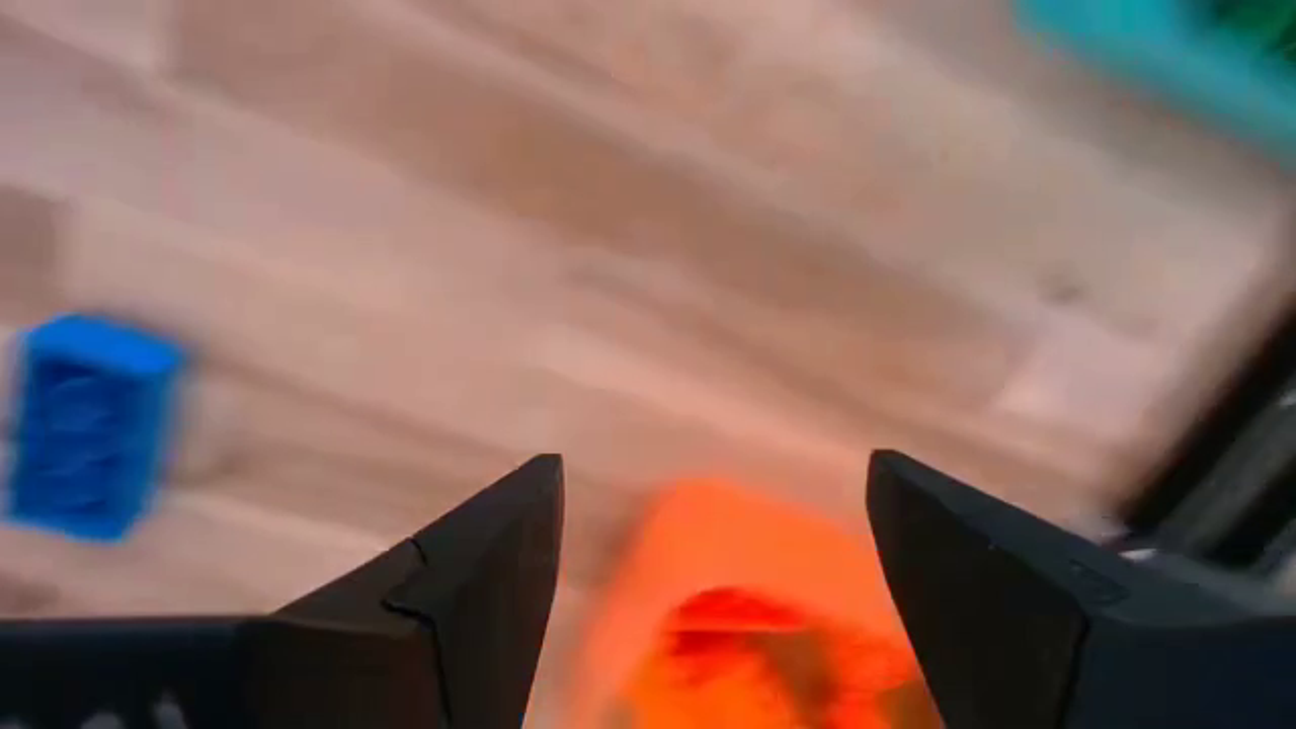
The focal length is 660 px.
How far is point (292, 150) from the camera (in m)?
0.186
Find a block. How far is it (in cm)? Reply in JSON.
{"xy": [102, 367], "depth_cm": 18.6}
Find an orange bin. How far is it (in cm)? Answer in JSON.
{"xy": [744, 638], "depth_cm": 22.7}
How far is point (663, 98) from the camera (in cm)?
19.2
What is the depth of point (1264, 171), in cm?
22.2
